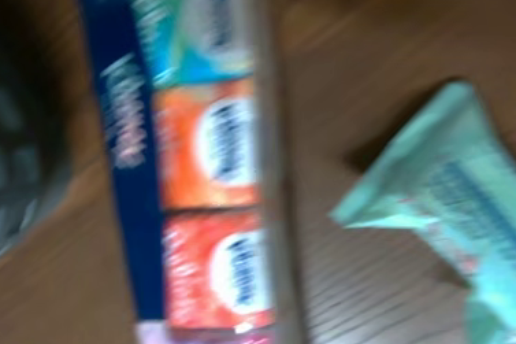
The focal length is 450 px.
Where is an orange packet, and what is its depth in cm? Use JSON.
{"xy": [204, 111], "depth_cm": 18.2}
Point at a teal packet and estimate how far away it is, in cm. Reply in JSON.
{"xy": [189, 11], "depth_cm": 17.6}
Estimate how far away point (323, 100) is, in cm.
23.0
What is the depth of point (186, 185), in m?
0.188
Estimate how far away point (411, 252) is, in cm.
23.8
